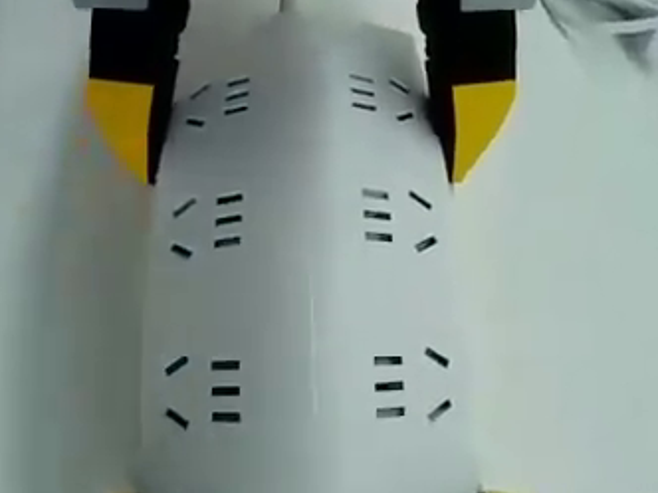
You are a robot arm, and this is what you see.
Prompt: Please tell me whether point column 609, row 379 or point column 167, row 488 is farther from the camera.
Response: point column 609, row 379

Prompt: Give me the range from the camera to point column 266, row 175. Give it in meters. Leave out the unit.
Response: 0.111

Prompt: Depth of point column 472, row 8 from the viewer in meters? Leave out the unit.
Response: 0.094

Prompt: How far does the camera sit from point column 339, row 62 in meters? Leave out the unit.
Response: 0.126

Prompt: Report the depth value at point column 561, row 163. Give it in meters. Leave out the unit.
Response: 0.163

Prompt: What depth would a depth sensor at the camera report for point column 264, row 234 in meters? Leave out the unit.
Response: 0.105

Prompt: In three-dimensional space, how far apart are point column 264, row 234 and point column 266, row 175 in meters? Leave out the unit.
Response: 0.017

